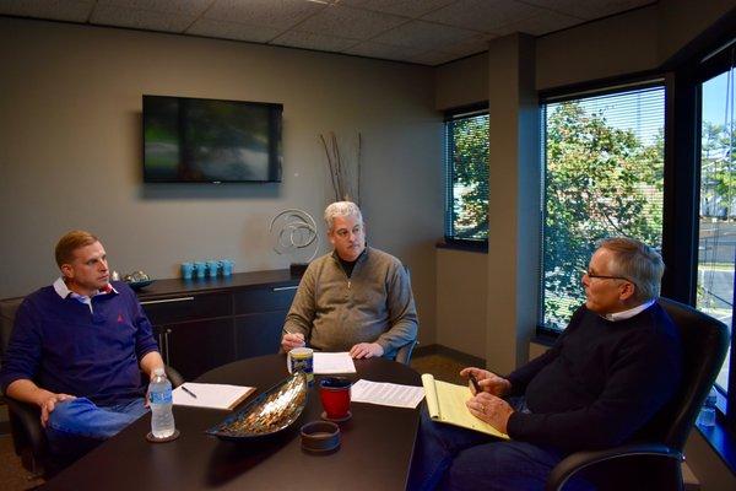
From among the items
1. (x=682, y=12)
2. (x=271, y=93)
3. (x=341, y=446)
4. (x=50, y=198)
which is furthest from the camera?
(x=271, y=93)

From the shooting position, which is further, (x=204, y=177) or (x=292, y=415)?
(x=204, y=177)

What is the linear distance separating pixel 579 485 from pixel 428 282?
3.31 meters

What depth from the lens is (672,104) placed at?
317cm

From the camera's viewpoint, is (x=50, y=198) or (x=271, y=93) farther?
(x=271, y=93)

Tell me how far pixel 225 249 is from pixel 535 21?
2.59 metres

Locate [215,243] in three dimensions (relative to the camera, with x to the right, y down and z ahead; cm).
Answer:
(-109, -1, 399)

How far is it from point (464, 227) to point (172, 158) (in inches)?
97.0

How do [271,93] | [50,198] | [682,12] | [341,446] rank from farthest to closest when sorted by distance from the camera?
[271,93] → [50,198] → [682,12] → [341,446]

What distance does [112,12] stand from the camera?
330 centimetres

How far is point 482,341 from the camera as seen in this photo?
4.54m

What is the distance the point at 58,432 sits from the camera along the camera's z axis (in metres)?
1.89

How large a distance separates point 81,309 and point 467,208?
3.32m

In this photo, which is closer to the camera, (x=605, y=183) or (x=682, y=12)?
(x=682, y=12)

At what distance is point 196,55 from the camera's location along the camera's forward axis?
3.84 m

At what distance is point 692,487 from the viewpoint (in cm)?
239

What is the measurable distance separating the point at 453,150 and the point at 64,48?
3.05 metres

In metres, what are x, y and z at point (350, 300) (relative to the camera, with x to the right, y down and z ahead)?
(-0.08, 0.25, 2.62)

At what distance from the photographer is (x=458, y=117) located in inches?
191

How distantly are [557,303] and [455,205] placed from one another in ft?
4.40

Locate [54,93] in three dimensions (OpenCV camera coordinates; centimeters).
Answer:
(-192, -93, 344)

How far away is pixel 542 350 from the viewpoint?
3928 mm

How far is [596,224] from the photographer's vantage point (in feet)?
12.3
